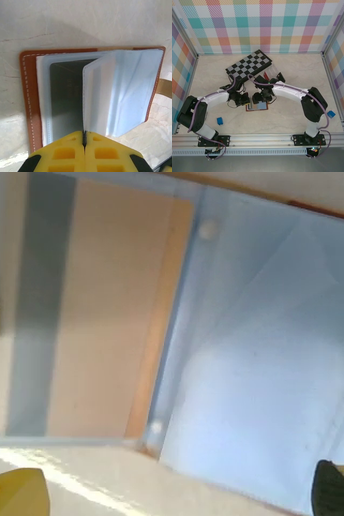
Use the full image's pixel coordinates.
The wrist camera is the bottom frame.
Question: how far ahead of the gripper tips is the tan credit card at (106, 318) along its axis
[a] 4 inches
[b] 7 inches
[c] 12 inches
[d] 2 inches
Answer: [d]

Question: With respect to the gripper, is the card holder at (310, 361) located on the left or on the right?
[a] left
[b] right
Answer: [b]

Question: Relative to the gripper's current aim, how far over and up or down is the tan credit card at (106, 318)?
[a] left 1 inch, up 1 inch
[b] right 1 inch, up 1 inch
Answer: [a]

